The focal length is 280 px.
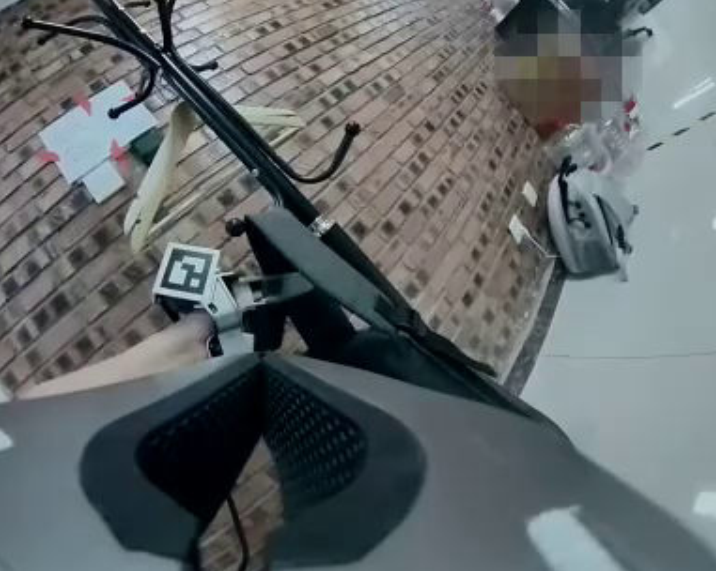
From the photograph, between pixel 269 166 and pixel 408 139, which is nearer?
pixel 269 166

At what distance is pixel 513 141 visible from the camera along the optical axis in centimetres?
123.0

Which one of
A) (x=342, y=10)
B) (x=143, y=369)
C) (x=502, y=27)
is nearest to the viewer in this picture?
(x=143, y=369)

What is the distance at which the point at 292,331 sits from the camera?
70.0 centimetres

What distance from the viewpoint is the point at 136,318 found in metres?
0.52

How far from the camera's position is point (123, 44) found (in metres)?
0.23

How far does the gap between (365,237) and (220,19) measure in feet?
2.98

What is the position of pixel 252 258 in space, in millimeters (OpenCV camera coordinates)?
(-252, -61, 656)

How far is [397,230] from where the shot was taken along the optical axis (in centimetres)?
86.1

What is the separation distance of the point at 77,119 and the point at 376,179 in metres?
0.91

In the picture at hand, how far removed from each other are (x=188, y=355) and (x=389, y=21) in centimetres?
147.4

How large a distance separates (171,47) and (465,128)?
1.11 metres

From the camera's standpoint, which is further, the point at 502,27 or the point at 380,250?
the point at 502,27

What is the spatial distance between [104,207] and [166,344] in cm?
50.9

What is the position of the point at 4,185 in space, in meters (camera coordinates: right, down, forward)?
(-0.886, -0.205, 0.330)

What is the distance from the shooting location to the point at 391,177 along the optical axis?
0.87 metres

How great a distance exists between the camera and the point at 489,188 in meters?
1.09

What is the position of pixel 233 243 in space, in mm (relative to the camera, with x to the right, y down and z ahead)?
(-296, -96, 634)

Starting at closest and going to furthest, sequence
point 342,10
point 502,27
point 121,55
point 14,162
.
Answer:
point 14,162
point 121,55
point 342,10
point 502,27

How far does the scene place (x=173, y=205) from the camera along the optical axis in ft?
1.85

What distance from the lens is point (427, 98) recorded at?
989mm

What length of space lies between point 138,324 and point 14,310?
1.098 ft
